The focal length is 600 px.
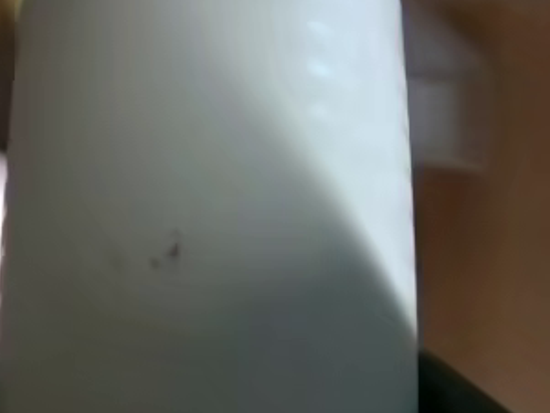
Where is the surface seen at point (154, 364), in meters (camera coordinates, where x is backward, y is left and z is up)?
(-0.065, 0.013, -0.017)

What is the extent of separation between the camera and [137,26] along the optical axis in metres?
0.075

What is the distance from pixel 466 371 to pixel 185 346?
940mm

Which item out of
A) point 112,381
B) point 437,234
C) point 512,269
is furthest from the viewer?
point 512,269

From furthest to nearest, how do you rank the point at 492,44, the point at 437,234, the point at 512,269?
the point at 492,44 → the point at 512,269 → the point at 437,234

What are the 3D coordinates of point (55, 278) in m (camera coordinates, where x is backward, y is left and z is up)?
(-0.071, 0.027, -0.009)

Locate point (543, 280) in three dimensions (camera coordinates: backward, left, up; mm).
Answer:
(-912, -380, -104)

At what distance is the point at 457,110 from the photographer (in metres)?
0.693

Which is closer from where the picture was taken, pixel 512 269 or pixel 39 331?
pixel 39 331

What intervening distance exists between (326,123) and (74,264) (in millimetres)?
36

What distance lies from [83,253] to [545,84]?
104.5cm

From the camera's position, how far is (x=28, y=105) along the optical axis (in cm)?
8.1

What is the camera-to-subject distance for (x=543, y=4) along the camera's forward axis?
1.020 m

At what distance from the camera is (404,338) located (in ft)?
0.268

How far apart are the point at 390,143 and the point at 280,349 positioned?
3.5 cm

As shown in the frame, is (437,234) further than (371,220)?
Yes

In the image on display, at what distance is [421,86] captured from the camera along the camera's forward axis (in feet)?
2.355

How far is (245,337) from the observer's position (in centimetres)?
6.7

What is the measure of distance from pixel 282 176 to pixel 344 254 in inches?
0.49

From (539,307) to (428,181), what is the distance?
257 mm

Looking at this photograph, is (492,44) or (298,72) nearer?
(298,72)

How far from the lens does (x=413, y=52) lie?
678 mm

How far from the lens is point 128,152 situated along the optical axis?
0.231ft
